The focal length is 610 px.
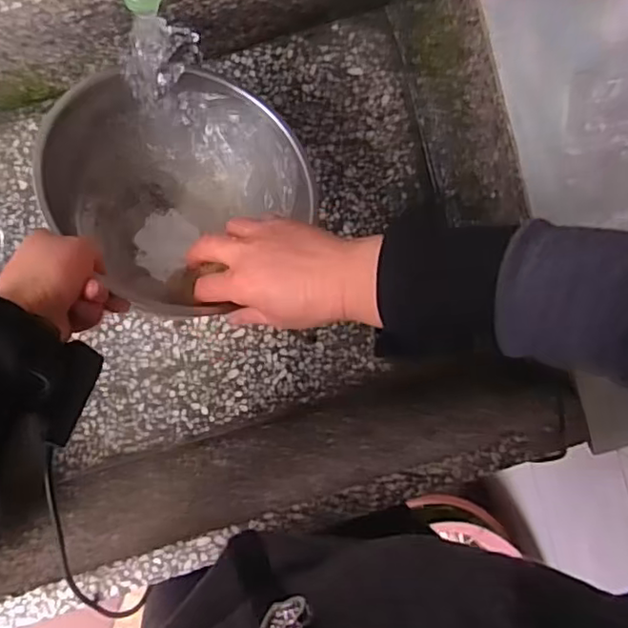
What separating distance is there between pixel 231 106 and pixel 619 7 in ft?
1.05

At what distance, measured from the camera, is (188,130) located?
544 millimetres

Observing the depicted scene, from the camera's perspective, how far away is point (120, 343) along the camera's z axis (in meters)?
0.67

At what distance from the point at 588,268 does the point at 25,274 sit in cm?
31.1

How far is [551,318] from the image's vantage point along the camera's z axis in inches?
13.49

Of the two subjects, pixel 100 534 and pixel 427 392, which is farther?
pixel 427 392

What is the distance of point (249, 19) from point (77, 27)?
0.624 ft

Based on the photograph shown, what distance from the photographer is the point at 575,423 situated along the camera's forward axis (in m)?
0.55

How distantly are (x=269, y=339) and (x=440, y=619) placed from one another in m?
0.47

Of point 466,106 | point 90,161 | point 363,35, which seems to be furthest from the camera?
point 363,35

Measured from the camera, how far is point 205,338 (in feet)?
2.25

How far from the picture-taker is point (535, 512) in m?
1.15

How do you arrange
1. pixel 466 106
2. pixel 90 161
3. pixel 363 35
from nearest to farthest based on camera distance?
pixel 90 161
pixel 466 106
pixel 363 35

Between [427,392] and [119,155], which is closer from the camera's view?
[119,155]

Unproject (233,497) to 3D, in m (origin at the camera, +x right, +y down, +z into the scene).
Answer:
(-0.073, 0.159, 0.542)

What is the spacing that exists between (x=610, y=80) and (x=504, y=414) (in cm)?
29.2

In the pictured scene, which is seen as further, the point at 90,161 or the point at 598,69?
the point at 90,161

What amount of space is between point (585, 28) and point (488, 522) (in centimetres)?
99.9

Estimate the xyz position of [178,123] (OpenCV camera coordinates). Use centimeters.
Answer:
(-12.7, -17.7, 54.2)

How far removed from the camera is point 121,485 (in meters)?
0.62

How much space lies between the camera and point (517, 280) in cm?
34.9

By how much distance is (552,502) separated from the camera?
1082mm

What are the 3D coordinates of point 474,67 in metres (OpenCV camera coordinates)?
(0.148, -0.234, 0.586)
